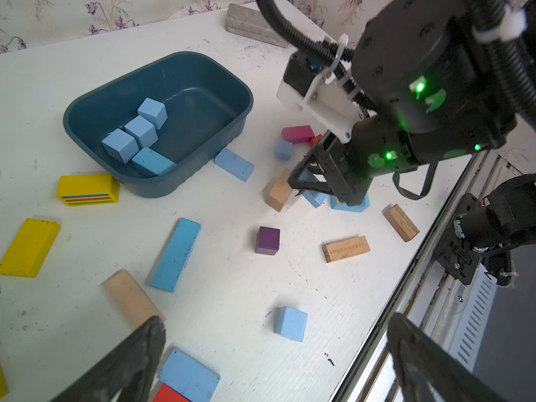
> Looking at the gripper, is the blue cube at (289,323) off to its left or its right?
Right.
> if the hand moves 20 centimeters straight ahead, does it still fall short of the blue cube at (289,323)
Yes or no?
No.
